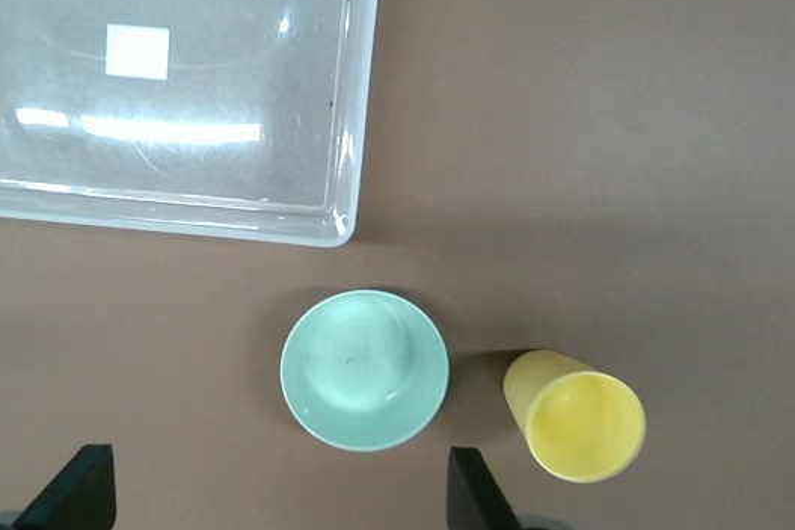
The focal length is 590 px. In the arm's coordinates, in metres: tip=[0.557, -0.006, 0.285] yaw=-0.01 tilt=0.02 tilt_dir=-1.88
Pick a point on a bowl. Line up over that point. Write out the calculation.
Bowl: at (364, 369)
Going straight down, the gripper lands at: (306, 303)
Gap right in the picture: about 0.045 m
Gap up in the picture: about -0.053 m
Picture right, in the arm's axes = (cos(yaw), sin(yaw)) = (cos(-0.01), sin(-0.01)) = (1.000, -0.010)
Picture up, in the arm's axes = (-sin(yaw), cos(yaw)) = (0.010, 1.000)
Move = gap right * picture right + gap up * picture up = 0.045 * (1.000, -0.010) + (-0.053) * (0.010, 1.000) = (0.044, -0.053) m
Goal = tip + move = (0.557, -0.006) + (0.044, -0.053) = (0.601, -0.059) m
Distance to move = sqrt(0.044^2 + (-0.053)^2) = 0.069 m
Already lined up (within 0.02 m)? 0.069 >= 0.02, so no
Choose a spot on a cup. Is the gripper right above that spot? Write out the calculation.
Cup: at (573, 417)
Going straight down, the gripper lands at: (306, 303)
Gap right in the picture: about 0.195 m
Gap up in the picture: about -0.082 m
Picture right, in the arm's axes = (cos(yaw), sin(yaw)) = (cos(-0.01), sin(-0.01)) = (1.000, -0.010)
Picture up, in the arm's axes = (-sin(yaw), cos(yaw)) = (0.010, 1.000)
Move = gap right * picture right + gap up * picture up = 0.195 * (1.000, -0.010) + (-0.082) * (0.010, 1.000) = (0.194, -0.084) m
Goal = tip + move = (0.557, -0.006) + (0.194, -0.084) = (0.751, -0.090) m
Distance to move = sqrt(0.194^2 + (-0.084)^2) = 0.211 m
Lined up (within 0.02 m)? 0.211 >= 0.02, so no
